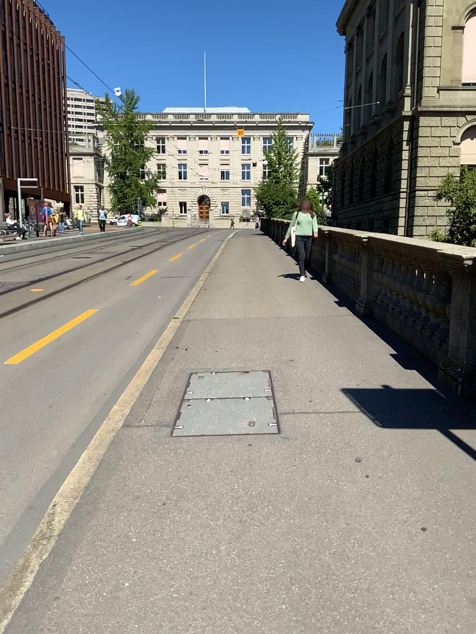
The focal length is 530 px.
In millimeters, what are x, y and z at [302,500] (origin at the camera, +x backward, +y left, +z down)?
(-2590, -312, 911)

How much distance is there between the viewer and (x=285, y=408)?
12.5 ft

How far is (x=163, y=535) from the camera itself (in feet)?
7.68

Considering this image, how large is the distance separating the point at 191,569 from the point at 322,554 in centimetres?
54

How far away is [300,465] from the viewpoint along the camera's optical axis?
2.95 m

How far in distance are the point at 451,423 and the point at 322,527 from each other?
1.52m

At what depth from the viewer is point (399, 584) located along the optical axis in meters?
1.99

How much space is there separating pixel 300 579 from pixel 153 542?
2.17ft

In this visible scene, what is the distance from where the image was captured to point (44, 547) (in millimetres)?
2293

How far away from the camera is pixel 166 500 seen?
104 inches

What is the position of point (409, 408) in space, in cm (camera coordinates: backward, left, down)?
(-378, -122, 67)

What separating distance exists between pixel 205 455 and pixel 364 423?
1122 millimetres

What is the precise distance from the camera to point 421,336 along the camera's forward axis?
4949 millimetres

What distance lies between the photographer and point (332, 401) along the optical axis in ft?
13.0

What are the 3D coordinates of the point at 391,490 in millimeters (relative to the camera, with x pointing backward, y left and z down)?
(-2652, -768, 883)

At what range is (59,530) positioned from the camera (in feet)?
7.96
